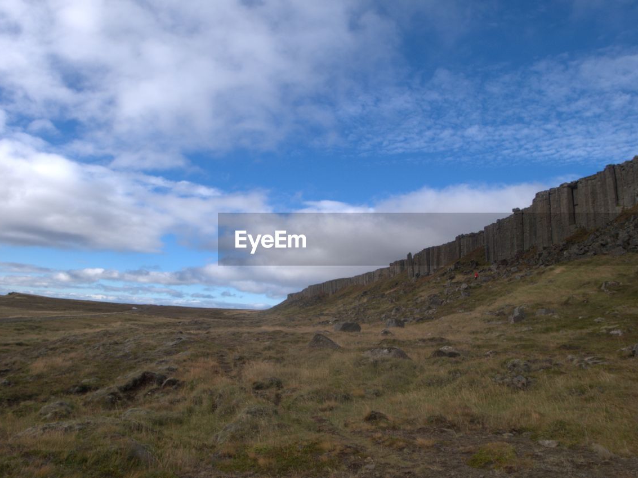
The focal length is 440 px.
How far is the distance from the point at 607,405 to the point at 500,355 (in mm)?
6951

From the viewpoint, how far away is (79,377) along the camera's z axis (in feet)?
54.9

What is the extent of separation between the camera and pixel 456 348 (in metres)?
18.8

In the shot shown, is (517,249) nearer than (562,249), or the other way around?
(562,249)

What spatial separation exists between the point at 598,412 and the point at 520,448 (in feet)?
8.98

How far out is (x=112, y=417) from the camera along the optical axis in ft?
35.5

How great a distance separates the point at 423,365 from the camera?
15.7 metres

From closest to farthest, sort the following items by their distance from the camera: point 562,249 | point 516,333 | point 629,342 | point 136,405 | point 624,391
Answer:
point 624,391 < point 136,405 < point 629,342 < point 516,333 < point 562,249

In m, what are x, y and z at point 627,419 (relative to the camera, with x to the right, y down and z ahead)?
(6.16, 3.61, 8.76)

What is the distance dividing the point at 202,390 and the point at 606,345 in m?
15.3

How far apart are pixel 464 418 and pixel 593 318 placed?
17319 mm

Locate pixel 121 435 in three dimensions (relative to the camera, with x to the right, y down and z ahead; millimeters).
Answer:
(-3827, 3829, 8687)

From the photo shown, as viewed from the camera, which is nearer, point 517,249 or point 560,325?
point 560,325

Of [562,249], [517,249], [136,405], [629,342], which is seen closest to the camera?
[136,405]

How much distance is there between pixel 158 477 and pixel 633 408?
950 cm

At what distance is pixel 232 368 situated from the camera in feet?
58.4

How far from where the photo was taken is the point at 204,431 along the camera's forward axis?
10.1m

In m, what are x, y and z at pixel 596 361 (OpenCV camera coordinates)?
(8.97, 3.97, 14.21)

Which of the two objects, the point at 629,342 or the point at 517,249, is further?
the point at 517,249

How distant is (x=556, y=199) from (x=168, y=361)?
4130 cm

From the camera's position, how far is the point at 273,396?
43.3 ft

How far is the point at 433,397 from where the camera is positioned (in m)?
11.8

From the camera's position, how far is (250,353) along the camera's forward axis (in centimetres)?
2176
